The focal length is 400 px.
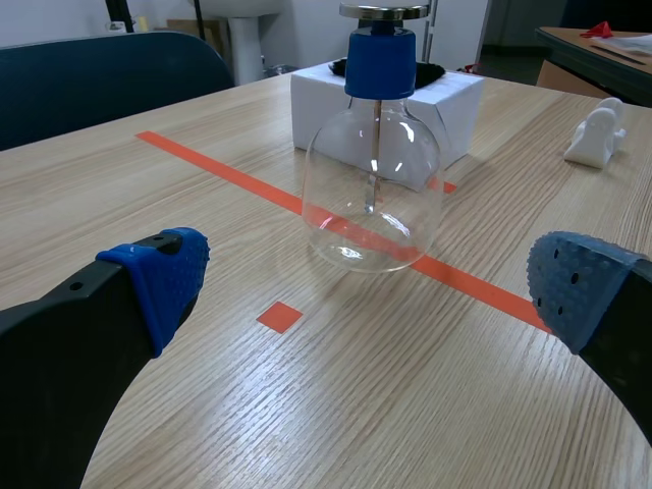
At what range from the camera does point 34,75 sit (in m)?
0.483

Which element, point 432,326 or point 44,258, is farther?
point 44,258

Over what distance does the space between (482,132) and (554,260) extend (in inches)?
17.46

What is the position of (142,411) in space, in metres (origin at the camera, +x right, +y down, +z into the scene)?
(-0.088, 0.075, 0.187)

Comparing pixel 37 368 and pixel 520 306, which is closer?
pixel 37 368

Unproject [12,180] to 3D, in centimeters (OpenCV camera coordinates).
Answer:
(-29.1, -6.5, 36.3)

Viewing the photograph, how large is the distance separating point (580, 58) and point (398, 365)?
1.094 m

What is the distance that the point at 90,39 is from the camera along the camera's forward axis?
525 millimetres

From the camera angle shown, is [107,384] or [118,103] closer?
[107,384]

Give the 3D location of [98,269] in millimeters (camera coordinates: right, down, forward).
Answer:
(-45, 3, 77)

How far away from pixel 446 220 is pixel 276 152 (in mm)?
198

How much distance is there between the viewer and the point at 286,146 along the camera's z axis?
439 mm

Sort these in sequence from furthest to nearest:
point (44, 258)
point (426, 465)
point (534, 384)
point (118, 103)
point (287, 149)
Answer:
point (118, 103)
point (287, 149)
point (44, 258)
point (534, 384)
point (426, 465)

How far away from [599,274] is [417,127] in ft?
0.571

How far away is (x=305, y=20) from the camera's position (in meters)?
2.287

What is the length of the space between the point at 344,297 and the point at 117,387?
181 millimetres

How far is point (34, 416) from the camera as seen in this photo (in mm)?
60

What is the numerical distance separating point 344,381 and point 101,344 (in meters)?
0.147

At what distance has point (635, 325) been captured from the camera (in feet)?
0.250

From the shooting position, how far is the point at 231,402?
0.630 ft

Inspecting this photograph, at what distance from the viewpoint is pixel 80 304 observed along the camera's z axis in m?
0.068

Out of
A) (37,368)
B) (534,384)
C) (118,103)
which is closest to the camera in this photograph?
(37,368)

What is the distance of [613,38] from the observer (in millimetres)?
1073
